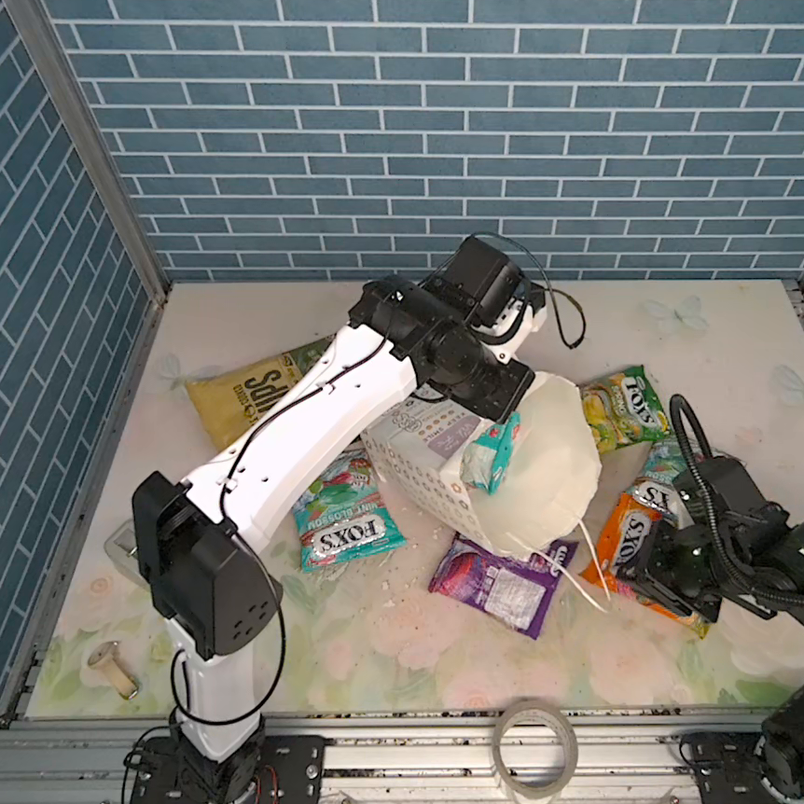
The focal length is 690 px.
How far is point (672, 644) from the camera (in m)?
0.84
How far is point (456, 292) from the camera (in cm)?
59.8
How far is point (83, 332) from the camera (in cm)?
103.9
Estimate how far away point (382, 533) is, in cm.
91.7
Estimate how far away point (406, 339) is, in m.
0.53
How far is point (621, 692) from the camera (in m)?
0.81
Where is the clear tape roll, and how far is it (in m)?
(533, 791), 0.708 m
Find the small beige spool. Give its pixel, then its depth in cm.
(106, 658), 81.2 cm
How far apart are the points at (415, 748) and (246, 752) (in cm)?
21.0
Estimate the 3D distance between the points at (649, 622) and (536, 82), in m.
0.74
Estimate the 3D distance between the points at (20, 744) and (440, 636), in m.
0.49
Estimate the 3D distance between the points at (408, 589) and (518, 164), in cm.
64.6
